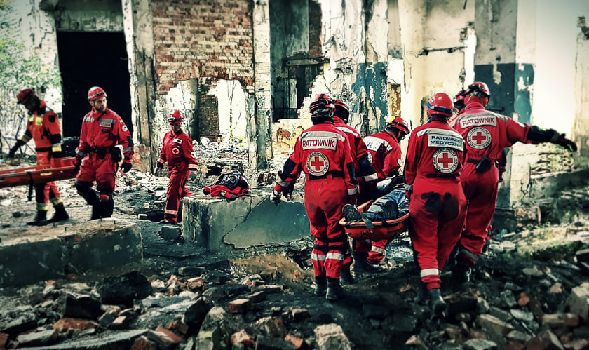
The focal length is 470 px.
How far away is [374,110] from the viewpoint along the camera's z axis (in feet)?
25.6

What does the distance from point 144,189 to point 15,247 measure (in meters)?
5.56

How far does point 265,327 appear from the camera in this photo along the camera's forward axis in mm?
3625

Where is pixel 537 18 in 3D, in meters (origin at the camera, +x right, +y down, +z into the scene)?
(3.54, -2.28, 6.79)

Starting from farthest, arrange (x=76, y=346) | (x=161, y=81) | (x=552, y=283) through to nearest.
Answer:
(x=161, y=81), (x=552, y=283), (x=76, y=346)

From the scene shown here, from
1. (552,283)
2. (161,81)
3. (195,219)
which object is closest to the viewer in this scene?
(552,283)

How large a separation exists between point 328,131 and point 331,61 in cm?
398

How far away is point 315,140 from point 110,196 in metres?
3.53

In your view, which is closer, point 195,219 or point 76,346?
point 76,346

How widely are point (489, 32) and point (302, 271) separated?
4.54 meters

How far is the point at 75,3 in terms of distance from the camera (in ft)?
35.3

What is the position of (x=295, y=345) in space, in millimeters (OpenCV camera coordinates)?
(8, 1227, 3354)

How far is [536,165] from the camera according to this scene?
7.25 metres

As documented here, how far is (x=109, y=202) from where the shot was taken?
6496mm

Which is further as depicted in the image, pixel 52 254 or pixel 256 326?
pixel 52 254

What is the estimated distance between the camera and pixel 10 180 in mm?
5297

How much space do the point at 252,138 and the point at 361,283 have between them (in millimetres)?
8071

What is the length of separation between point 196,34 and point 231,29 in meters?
0.96

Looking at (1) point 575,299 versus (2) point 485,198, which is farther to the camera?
(2) point 485,198

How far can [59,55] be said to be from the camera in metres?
12.3

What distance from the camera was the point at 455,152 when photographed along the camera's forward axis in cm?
417

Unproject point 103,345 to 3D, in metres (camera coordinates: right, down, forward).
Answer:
(-1.39, 1.24, 3.39)

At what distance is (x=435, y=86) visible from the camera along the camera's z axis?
9.91 meters
